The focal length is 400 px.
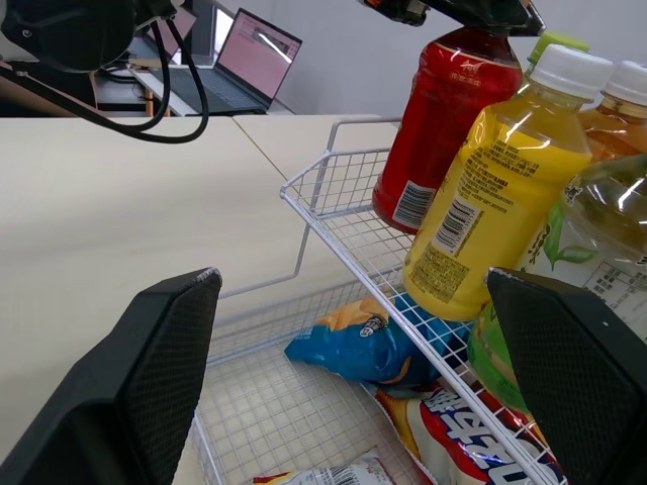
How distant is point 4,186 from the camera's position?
467 millimetres

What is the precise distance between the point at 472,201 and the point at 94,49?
0.223 meters

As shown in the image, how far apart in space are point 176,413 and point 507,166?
0.179 meters

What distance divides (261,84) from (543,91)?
1137mm

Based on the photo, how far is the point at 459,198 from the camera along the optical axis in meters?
0.213

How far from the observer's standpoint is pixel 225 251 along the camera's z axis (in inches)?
17.99

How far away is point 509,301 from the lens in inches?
3.68

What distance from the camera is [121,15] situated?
0.696 feet

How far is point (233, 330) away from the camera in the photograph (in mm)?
374

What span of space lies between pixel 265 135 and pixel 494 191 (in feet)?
1.955

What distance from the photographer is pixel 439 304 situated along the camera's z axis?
0.246m

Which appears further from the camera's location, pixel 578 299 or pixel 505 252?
pixel 505 252

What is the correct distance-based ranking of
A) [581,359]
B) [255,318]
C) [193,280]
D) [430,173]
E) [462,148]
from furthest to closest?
[255,318] > [430,173] > [462,148] > [193,280] > [581,359]

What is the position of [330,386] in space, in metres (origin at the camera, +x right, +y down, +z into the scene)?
(0.003, 0.126, 0.349)

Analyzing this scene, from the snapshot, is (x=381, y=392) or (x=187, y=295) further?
(x=381, y=392)

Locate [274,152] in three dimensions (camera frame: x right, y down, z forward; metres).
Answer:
(-0.090, -0.161, 0.689)

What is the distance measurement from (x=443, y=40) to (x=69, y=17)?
0.676 feet

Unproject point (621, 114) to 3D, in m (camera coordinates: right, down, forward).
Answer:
(0.161, -0.071, 0.213)

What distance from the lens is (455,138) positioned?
239 mm

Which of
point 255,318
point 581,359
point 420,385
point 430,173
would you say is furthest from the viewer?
point 255,318

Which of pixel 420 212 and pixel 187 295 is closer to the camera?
pixel 187 295

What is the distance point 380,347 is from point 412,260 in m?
0.068

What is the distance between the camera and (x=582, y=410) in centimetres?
6.8
